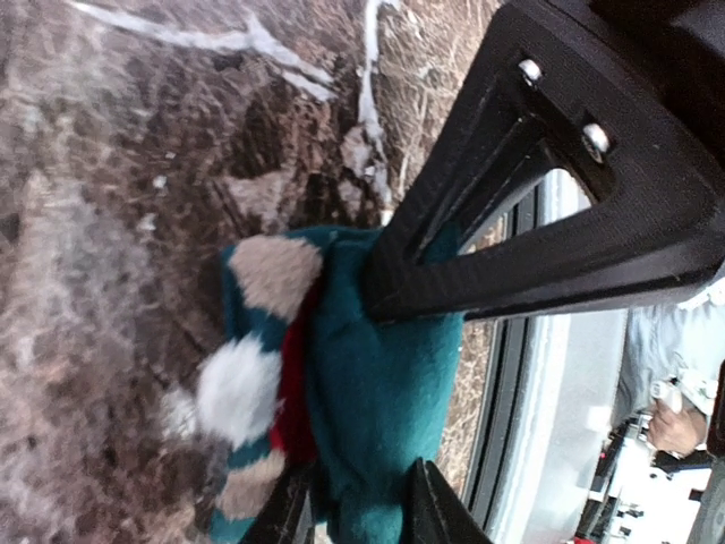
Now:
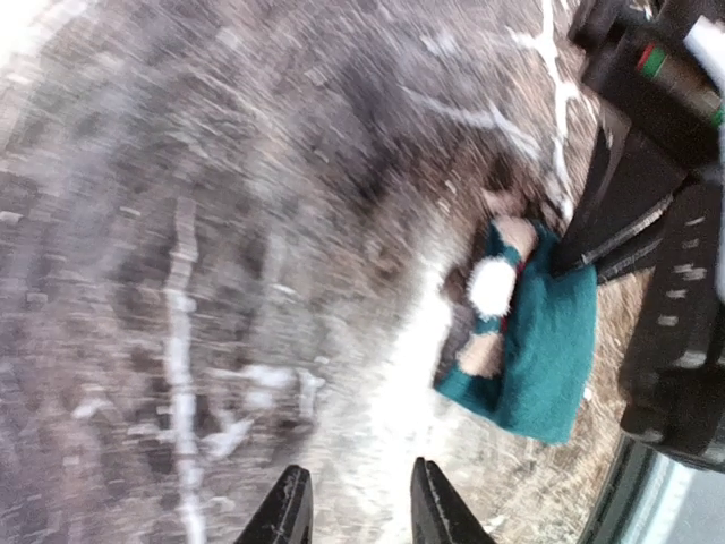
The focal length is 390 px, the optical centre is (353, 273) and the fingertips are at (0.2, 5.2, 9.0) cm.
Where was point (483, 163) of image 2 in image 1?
[228, 126]
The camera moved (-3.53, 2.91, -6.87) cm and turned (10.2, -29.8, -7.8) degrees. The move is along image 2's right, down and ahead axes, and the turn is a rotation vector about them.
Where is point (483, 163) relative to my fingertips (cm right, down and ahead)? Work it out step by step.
Match in image 1: (228, 126)
Lens distortion: large, but it mostly cancels out here
Corrected for the turn = (228, 126) rotated by (-10.2, 29.8, 7.8) degrees = (452, 203)
Parallax in y = 203 - 163 = 40 px
Pixels from centre = 203 - 273 = -70 px
Depth = (focal length * move down - pixels from centre * move ahead) / parallax = (390 * 2.91 - (-70) * (-6.87)) / 40 = (1134.9 - 480.9) / 40 = 654 / 40 = 16.4 cm
Right of the camera ~ 5.9 cm
Down from the camera ~ -5.0 cm
Offset = (right, down, depth) - fingertips = (5.9, -5.0, 16.4) - (0.2, 5.2, 9.0) = (5.7, -10.2, 7.4) cm
Between the fingers? no
